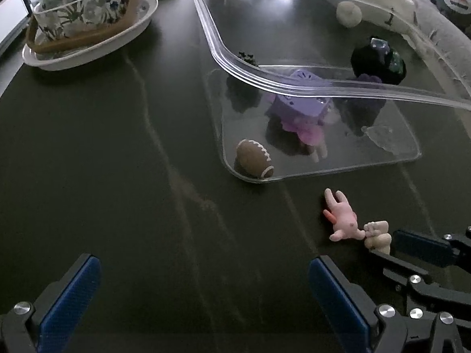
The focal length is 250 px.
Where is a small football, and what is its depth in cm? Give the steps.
Position in the image: (253, 157)
Opposite edges: (239, 143), (271, 175)
Span in the image = sqrt((271 - 239)**2 + (175 - 143)**2) = 45 px
Actual span ~ 3.1 cm
Distance from the camera = focal length * actual span / span in the image = 250 * 3.1 / 45 = 17.2 cm
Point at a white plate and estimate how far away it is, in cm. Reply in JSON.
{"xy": [148, 3], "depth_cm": 28.2}
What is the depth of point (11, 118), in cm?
21.7
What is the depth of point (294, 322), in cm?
13.1
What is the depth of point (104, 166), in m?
0.183
